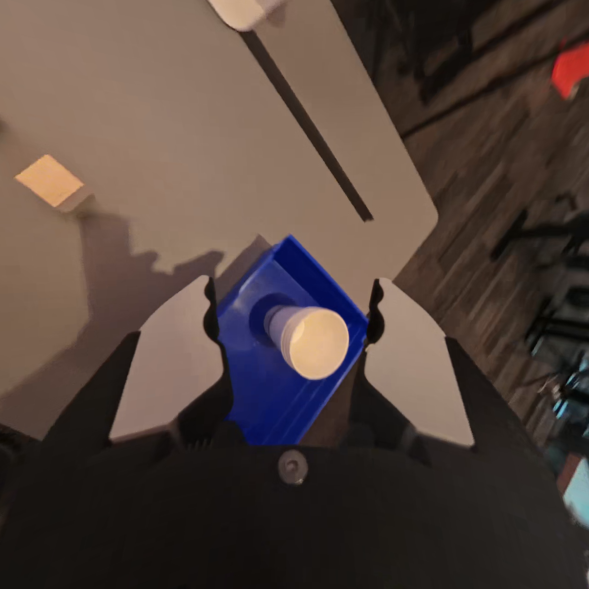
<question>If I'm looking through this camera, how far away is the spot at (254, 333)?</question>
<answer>about 422 millimetres</answer>
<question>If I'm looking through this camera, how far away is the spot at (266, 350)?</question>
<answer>about 435 millimetres</answer>
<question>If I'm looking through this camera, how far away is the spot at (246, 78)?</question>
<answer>about 370 millimetres</answer>
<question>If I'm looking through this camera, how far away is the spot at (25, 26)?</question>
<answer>about 269 millimetres</answer>
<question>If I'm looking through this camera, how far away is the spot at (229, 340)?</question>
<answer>about 404 millimetres</answer>
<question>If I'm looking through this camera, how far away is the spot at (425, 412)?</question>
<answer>about 64 millimetres</answer>
